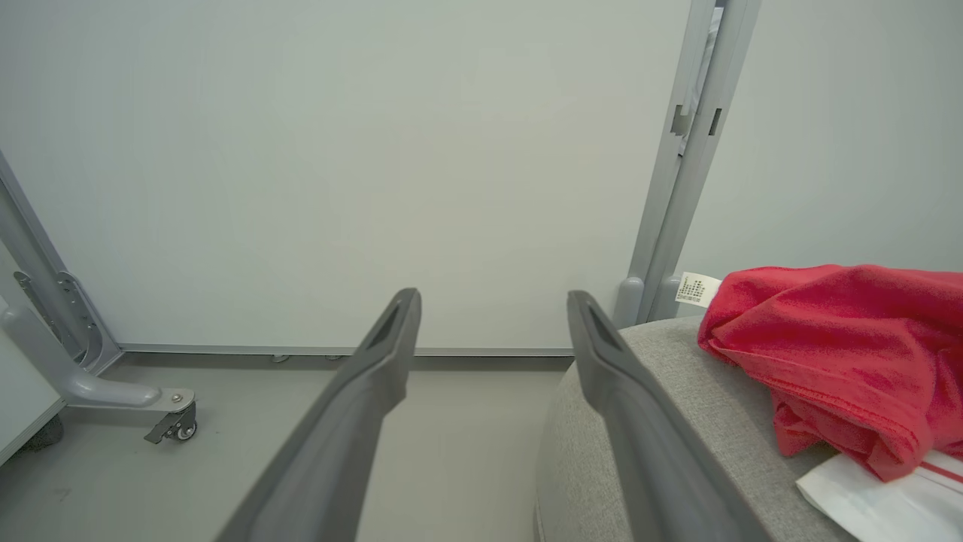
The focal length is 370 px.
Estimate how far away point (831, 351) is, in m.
0.201
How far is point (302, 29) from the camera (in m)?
0.432
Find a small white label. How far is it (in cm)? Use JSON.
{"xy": [697, 287], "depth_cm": 29.1}
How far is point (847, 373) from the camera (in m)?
0.186
